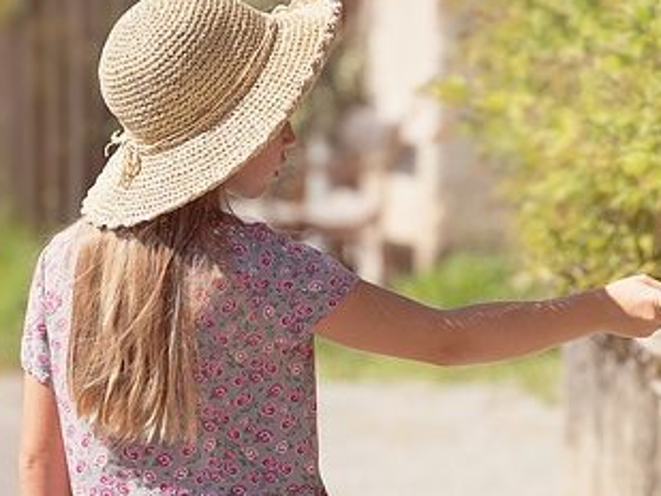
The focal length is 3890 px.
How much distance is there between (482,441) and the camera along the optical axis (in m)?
15.2

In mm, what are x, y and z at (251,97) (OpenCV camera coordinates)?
(-111, -212, 5476)

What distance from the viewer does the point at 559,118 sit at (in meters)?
9.24

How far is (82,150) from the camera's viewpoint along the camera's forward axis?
2509cm

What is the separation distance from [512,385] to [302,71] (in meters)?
11.9

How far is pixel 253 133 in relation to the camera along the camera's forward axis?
17.7 ft

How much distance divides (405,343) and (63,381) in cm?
52

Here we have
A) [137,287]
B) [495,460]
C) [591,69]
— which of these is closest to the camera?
[137,287]

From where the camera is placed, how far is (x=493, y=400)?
16.7m

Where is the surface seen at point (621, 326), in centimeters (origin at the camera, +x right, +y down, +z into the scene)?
(42, 11, 565)

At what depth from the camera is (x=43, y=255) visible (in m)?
5.65

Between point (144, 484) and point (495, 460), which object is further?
point (495, 460)

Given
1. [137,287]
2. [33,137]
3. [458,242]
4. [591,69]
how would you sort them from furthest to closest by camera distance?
[33,137], [458,242], [591,69], [137,287]

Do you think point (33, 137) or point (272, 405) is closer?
point (272, 405)

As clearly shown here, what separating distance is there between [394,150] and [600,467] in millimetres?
12767

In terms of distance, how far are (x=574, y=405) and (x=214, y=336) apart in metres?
5.32

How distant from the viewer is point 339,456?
14725mm

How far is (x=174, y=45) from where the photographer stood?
5449 mm

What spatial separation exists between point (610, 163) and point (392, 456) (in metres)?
6.34

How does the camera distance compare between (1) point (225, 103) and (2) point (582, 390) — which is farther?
(2) point (582, 390)

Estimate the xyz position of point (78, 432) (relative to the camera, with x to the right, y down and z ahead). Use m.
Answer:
(-0.36, 0.27, 5.59)

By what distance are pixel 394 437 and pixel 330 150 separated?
934cm

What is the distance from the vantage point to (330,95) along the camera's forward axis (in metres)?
24.2
